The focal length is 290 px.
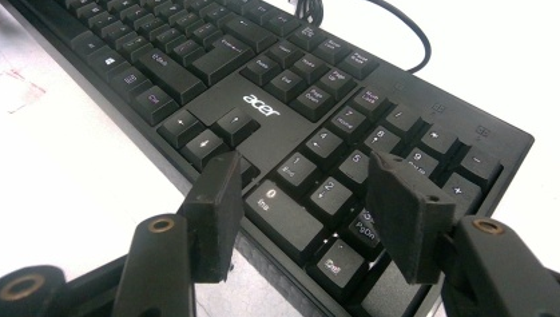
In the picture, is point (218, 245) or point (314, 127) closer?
point (218, 245)

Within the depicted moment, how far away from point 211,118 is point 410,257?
0.112m

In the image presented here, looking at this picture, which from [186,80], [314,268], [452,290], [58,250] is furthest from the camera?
[186,80]

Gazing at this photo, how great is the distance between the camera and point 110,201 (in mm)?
141

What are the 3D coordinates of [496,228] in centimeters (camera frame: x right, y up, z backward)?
(4.6, -1.5, -6.2)

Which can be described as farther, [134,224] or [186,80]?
[186,80]

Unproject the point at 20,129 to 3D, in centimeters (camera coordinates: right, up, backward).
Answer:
(-15.1, 1.7, -16.7)

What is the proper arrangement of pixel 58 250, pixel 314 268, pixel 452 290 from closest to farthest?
1. pixel 452 290
2. pixel 314 268
3. pixel 58 250

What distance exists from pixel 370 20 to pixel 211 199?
0.709ft

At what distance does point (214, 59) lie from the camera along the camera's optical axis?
0.552 feet

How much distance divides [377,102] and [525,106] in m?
0.105

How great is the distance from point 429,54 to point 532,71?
93 millimetres

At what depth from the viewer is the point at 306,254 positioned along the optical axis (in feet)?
0.358

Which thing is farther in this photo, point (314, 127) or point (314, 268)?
point (314, 127)

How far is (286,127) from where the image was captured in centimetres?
14.5

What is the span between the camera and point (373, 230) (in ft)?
0.367

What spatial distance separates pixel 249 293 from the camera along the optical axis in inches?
4.62

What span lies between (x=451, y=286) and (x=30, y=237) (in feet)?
0.542

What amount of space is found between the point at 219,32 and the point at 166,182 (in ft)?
0.330

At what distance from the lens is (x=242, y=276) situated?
121 mm

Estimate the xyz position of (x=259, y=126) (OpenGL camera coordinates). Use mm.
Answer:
(-10, 16, -146)

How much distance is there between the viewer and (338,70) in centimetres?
16.0

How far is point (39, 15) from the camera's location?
206mm
